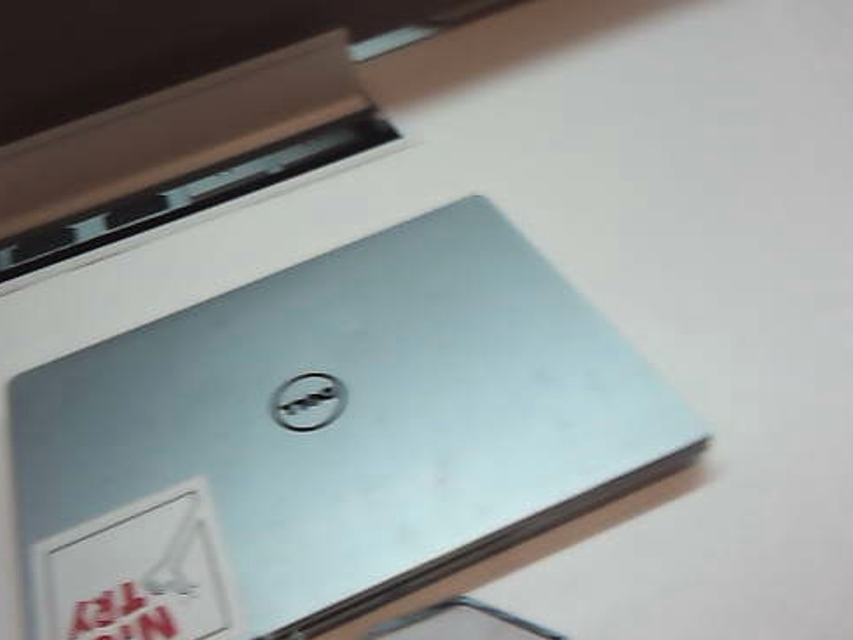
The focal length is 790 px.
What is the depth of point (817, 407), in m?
0.38
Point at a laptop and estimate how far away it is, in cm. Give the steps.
Position in the image: (267, 461)
Opposite edges: (22, 569), (598, 318)
Span in the image = sqrt((598 - 22)^2 + (569 - 318)^2) = 628 px
Actual span ≈ 31.2 cm
Depth = focal length * actual span / span in the image = 790 * 31.2 / 628 = 39.2 cm
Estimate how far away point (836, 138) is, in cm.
50.5
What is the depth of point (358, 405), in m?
0.41
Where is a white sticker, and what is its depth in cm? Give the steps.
Position in the image: (136, 593)
Opposite edges: (38, 626), (226, 559)
Span in the image = sqrt((226 - 38)^2 + (626 - 559)^2) = 200 px
Actual span ≈ 8.8 cm
Depth = focal length * actual span / span in the image = 790 * 8.8 / 200 = 34.8 cm
